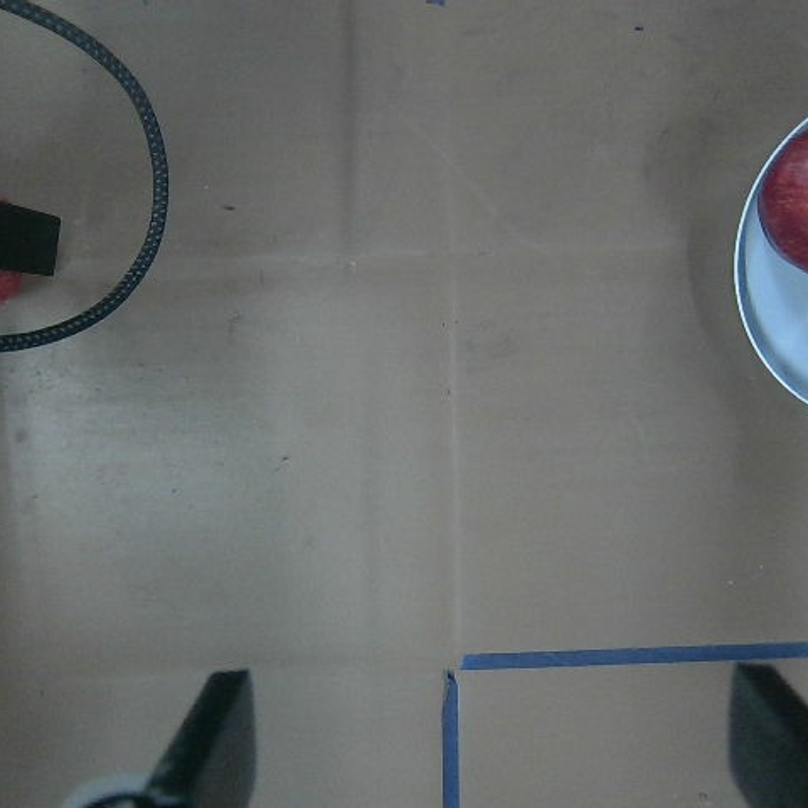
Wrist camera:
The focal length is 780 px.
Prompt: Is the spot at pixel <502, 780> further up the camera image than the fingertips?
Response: no

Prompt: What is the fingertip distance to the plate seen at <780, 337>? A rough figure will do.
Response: 14 inches

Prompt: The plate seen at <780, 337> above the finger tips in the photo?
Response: yes

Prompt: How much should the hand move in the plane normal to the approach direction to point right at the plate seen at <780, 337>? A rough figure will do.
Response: 7 inches to the right, then 3 inches up

